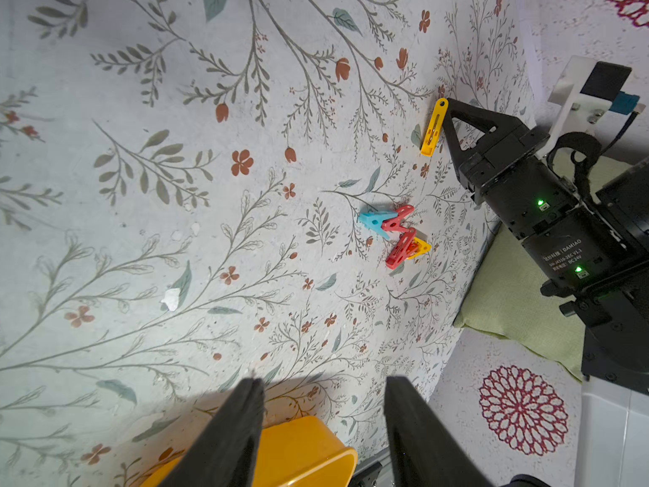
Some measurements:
The distance separating the red clothespin seen at [399, 253] from the fingertips is 27.0cm.
Compared with the fingertips, the teal-blue plastic clothespin seen at [374, 218] sits off to the side by 4.4cm right.
Counting only the direction the gripper points, the teal-blue plastic clothespin seen at [374, 218] is ahead of the jaw tips by 20.1cm.
